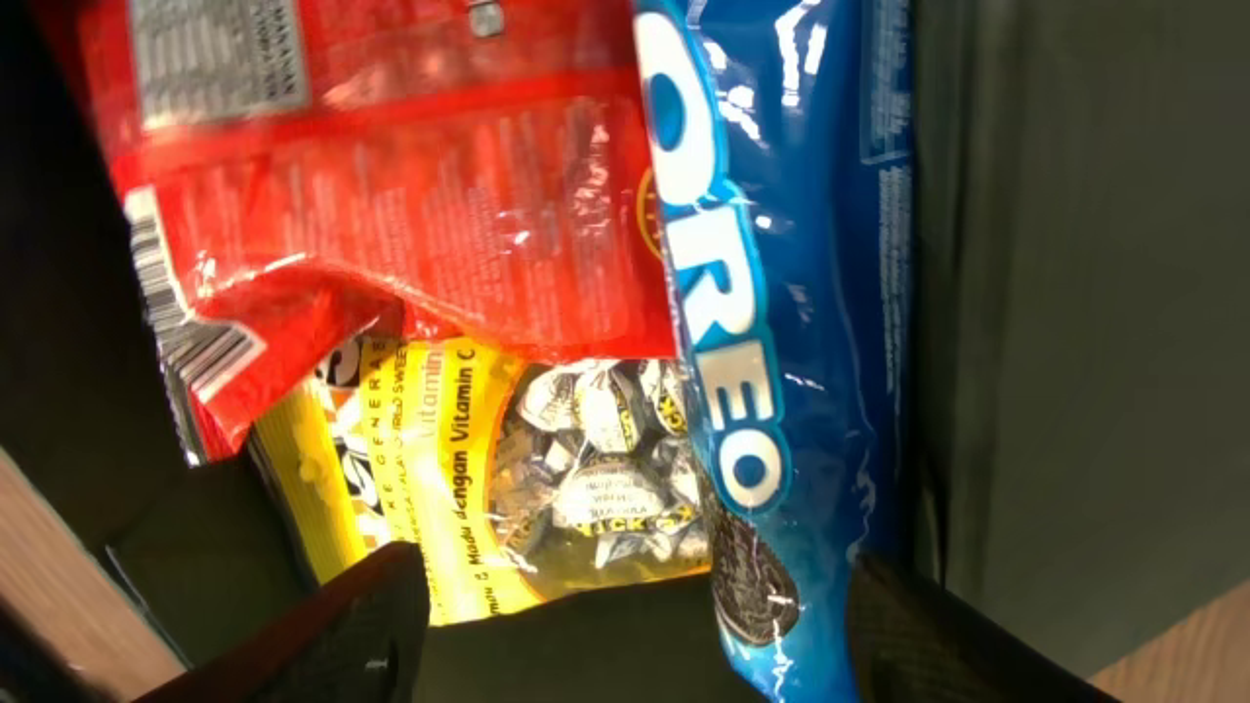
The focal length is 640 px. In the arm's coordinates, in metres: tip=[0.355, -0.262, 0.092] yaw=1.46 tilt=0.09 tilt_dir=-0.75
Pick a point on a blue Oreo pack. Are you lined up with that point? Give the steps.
Blue Oreo pack: pixel (774, 75)
Spot straight below the gripper: (642, 355)
Error right in the picture ≈ 0.020 m
Error up in the picture ≈ 0.066 m
Picture right, in the arm's axes = (cos(yaw), sin(yaw)) = (cos(1.46), sin(1.46)) = (0.111, 0.994)
Picture up, in the arm's axes = (-sin(yaw), cos(yaw)) = (-0.994, 0.111)
Move = error right * picture right + error up * picture up = 0.020 * (0.111, 0.994) + 0.066 * (-0.994, 0.111) = (-0.063, 0.027) m
Goal = tip + move = (0.355, -0.262) + (-0.063, 0.027) = (0.292, -0.235) m
Distance to move = sqrt((-0.063)^2 + 0.027^2) = 0.069 m
Lined up (within 0.02 m)? 0.069 >= 0.02, so no
